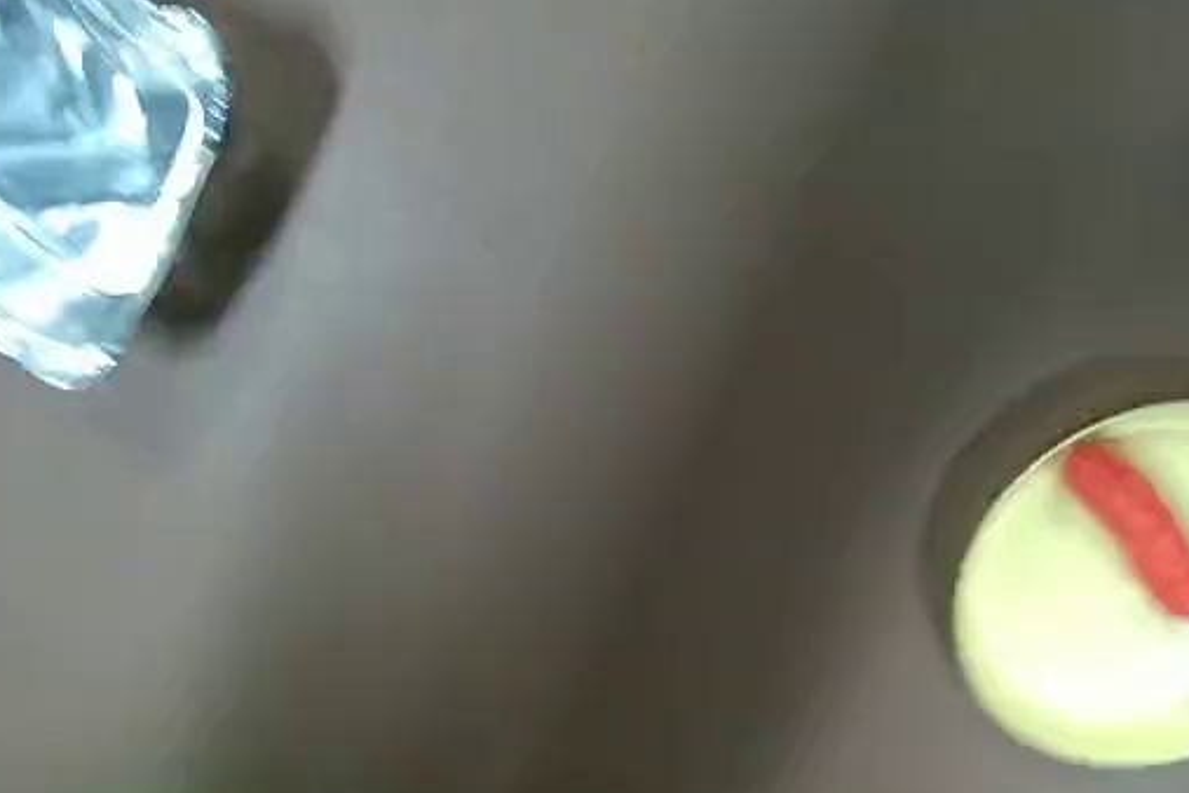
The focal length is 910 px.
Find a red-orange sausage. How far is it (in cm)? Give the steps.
Position in the image: (1122, 498)
Edge pixels: (1119, 544), (1168, 505)
Size in pixels = √((1168 - 1119)² + (544 - 505)²) = 63 px
Real size ≈ 2.8 cm
Depth = focal length × real size / size in pixels = 910 × 2.8 / 63 = 40.4 cm
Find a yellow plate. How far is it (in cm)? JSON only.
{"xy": [1086, 672], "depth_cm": 45.2}
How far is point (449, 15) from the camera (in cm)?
35.3
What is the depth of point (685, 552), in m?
0.435
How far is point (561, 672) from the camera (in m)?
0.460
